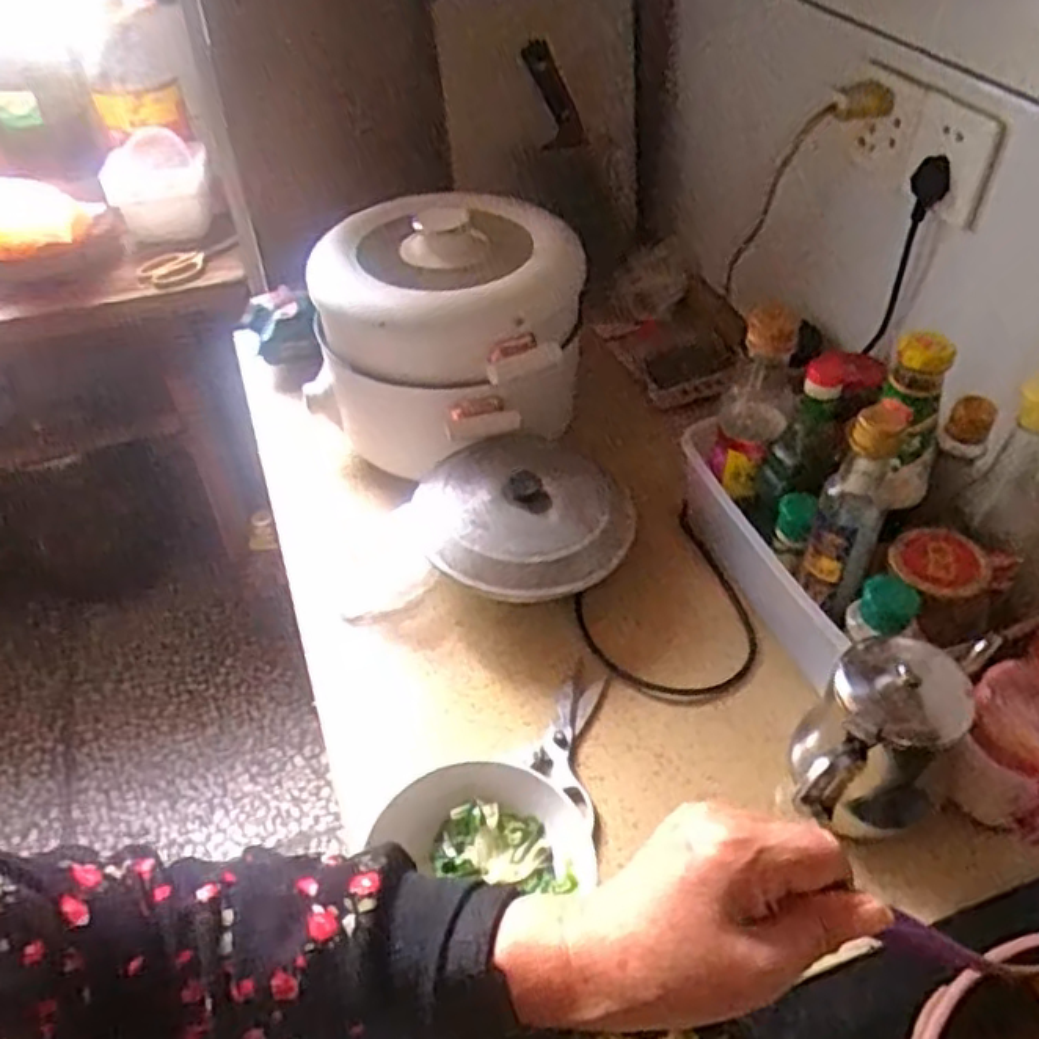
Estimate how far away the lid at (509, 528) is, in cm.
80.6
